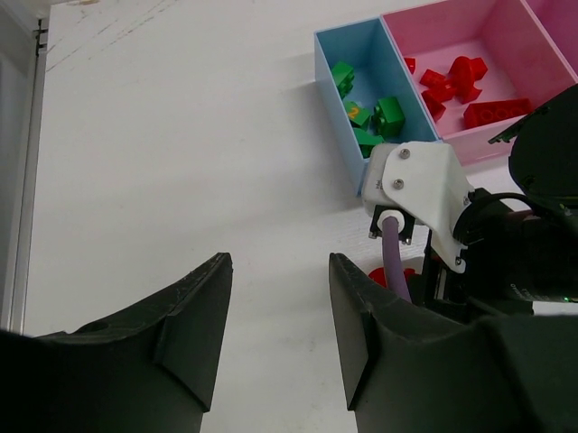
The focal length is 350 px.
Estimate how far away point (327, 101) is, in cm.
39.7
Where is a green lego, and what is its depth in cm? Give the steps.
Location: (388, 119)
Endpoints: (385, 98), (392, 137)
Apparent size = √((392 − 385)² + (137 − 98)²) = 40 px
Real size ≈ 4.1 cm
Distance = focal length × real size ÷ apparent size = 350 × 4.1 ÷ 40 = 35.9 cm
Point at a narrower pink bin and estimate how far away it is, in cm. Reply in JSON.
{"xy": [530, 62], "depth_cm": 37.6}
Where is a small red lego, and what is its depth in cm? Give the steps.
Location: (484, 113)
Endpoints: (464, 117), (529, 101)
Apparent size = √((529 − 464)² + (117 − 101)²) = 67 px
Real size ≈ 6.9 cm
Distance = focal length × real size ÷ apparent size = 350 × 6.9 ÷ 67 = 36.0 cm
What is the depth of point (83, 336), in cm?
6.4
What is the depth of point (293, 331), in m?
0.334
